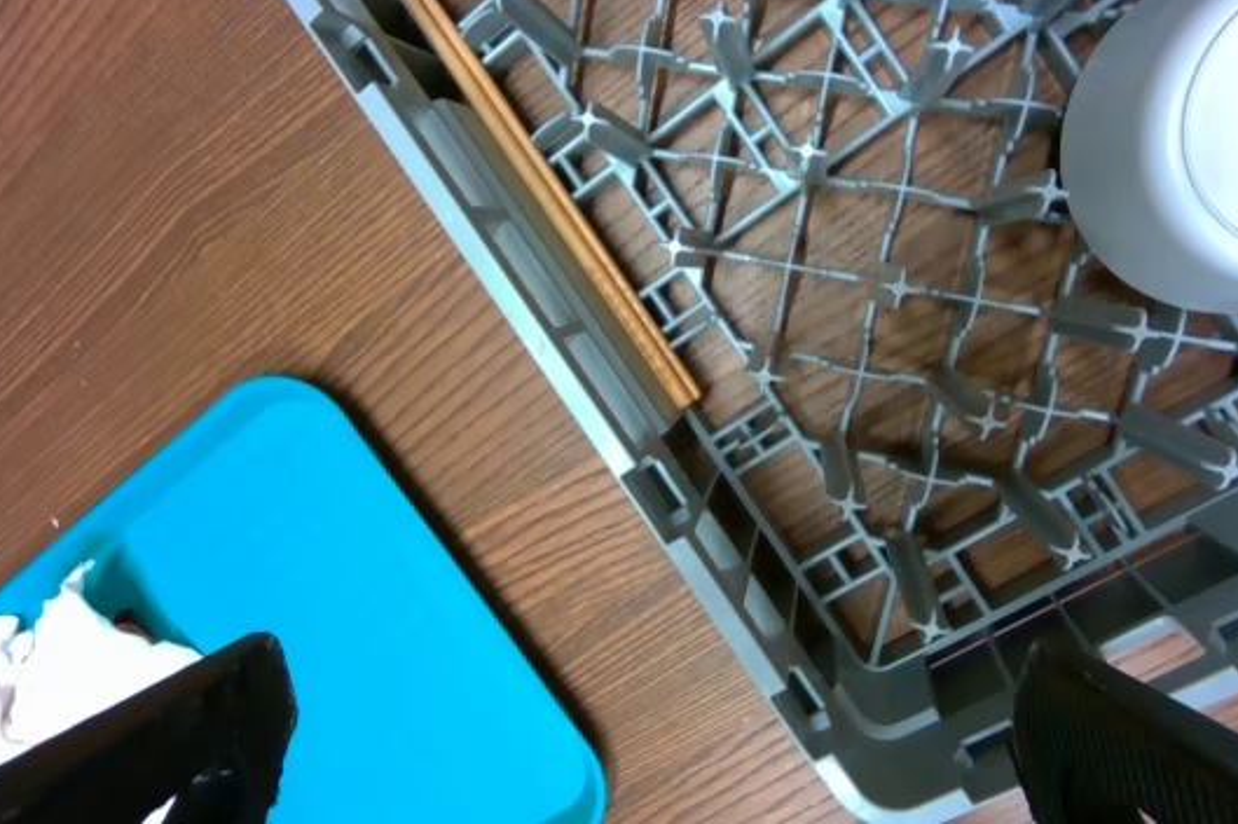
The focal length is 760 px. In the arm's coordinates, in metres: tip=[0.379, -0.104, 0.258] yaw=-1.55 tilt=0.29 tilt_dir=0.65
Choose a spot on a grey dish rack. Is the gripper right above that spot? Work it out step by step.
Grey dish rack: at (888, 698)
Where the gripper would land: (752, 369)
Error right in the picture ≈ 0.064 m
Error up in the picture ≈ -0.134 m
Picture right, in the arm's axes = (cos(yaw), sin(yaw)) = (cos(-1.55), sin(-1.55)) = (0.021, -1.000)
Picture up, in the arm's axes = (-sin(yaw), cos(yaw)) = (1.000, 0.021)
Move = error right × picture right + error up × picture up = 0.064 × (0.021, -1.000) + (-0.134) × (1.000, 0.021) = (-0.133, -0.067) m
New position = tip + move = (0.379, -0.104) + (-0.133, -0.067) = (0.246, -0.171) m
Length of the move = √((-0.133)² + (-0.067)²) = 0.149 m
Lined up (within 0.02 m)? 0.149 ≥ 0.02, so no
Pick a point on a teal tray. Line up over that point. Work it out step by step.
Teal tray: at (260, 534)
Where the gripper would land: (752, 369)
Error right in the picture ≈ -0.268 m
Error up in the picture ≈ -0.103 m
Picture right, in the arm's axes = (cos(yaw), sin(yaw)) = (cos(-1.55), sin(-1.55)) = (0.021, -1.000)
Picture up, in the arm's axes = (-sin(yaw), cos(yaw)) = (1.000, 0.021)
Move = error right × picture right + error up × picture up = -0.268 × (0.021, -1.000) + (-0.103) × (1.000, 0.021) = (-0.109, 0.266) m
New position = tip + move = (0.379, -0.104) + (-0.109, 0.266) = (0.270, 0.162) m
Length of the move = √((-0.109)² + 0.266²) = 0.287 m
Lined up before the move (within 0.02 m)? 0.287 ≥ 0.02, so no
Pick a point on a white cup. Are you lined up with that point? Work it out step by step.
White cup: at (1236, 101)
Where the gripper would land: (752, 369)
Error right in the picture ≈ 0.135 m
Error up in the picture ≈ 0.095 m
Picture right, in the arm's axes = (cos(yaw), sin(yaw)) = (cos(-1.55), sin(-1.55)) = (0.021, -1.000)
Picture up, in the arm's axes = (-sin(yaw), cos(yaw)) = (1.000, 0.021)
Move = error right × picture right + error up × picture up = 0.135 × (0.021, -1.000) + 0.095 × (1.000, 0.021) = (0.098, -0.133) m
New position = tip + move = (0.379, -0.104) + (0.098, -0.133) = (0.477, -0.237) m
Length of the move = √(0.098² + (-0.133)²) = 0.165 m
Lined up (within 0.02 m)? 0.165 ≥ 0.02, so no
